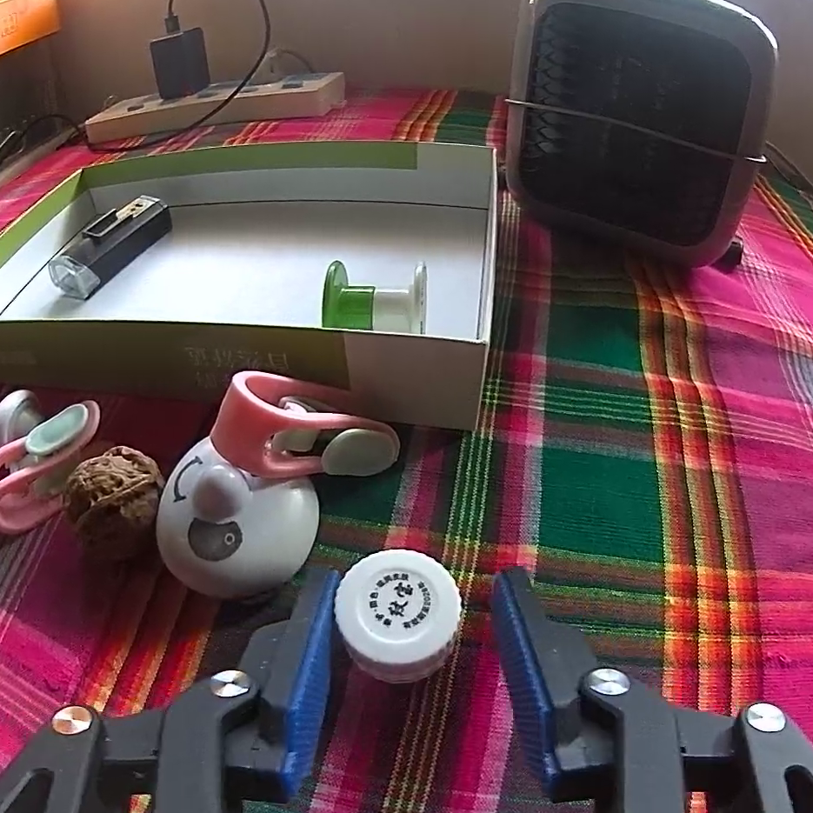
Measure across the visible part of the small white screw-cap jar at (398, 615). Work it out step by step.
Physical span ≈ 2.9 cm
Edges: (398, 549), (398, 683)
Apparent span = 683 - 549 = 134 px
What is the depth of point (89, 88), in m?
0.451
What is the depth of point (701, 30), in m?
0.138
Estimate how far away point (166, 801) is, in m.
0.050
